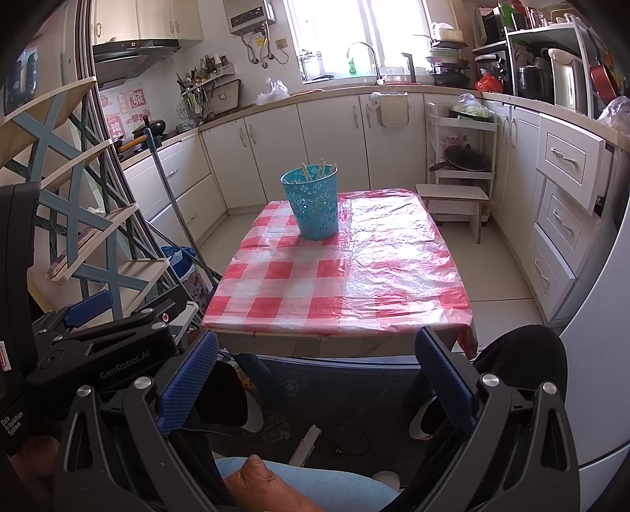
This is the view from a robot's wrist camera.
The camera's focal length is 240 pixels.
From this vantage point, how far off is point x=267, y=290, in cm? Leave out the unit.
48.2
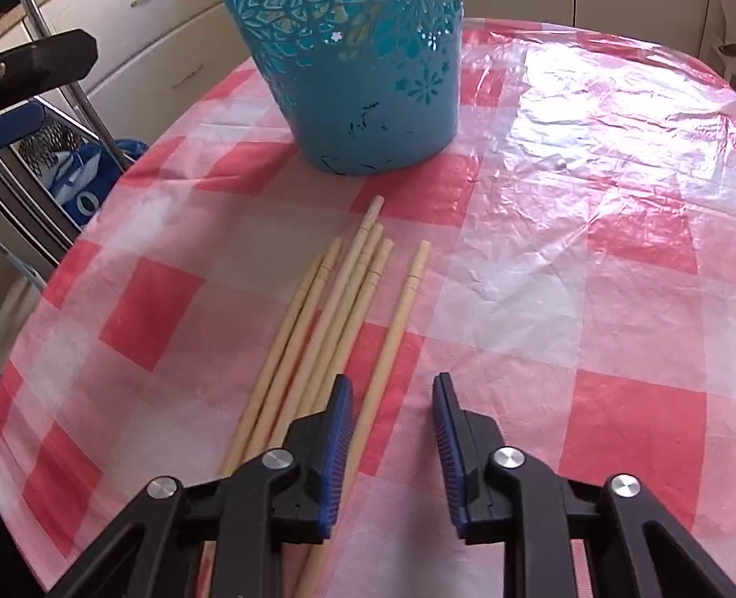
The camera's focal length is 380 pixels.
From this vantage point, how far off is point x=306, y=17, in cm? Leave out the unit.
12.1
